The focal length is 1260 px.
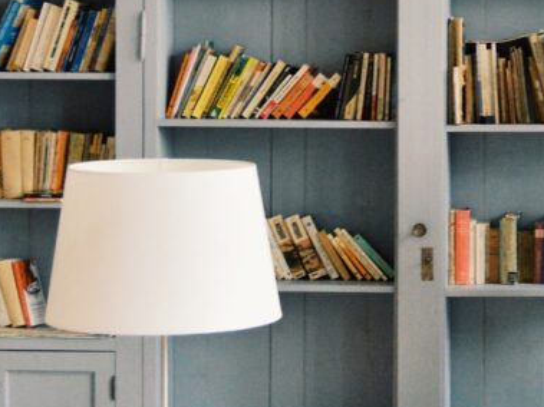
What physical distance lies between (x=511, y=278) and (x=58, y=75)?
1.54 meters

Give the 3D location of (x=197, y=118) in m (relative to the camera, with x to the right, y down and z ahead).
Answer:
(-0.23, -0.27, 4.05)

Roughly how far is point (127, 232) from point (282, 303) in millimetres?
2319

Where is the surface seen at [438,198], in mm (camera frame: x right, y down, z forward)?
(506, -13, 3846)

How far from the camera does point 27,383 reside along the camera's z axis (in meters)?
4.16

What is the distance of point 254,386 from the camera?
14.2 ft

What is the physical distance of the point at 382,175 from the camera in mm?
4221

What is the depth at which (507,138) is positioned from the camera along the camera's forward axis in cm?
413

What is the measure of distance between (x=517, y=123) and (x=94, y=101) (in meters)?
1.43

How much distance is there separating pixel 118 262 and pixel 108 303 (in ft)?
0.22

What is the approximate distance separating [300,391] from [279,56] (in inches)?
44.2

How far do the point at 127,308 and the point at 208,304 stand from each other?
0.13m

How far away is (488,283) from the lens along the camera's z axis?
393cm

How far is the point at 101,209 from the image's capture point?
83.7 inches

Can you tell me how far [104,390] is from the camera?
4.11 metres

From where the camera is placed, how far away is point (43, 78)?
407 centimetres

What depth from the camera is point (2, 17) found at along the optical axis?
4254 mm

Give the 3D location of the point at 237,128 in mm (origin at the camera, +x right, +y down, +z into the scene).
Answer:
(-109, -250, 4249)
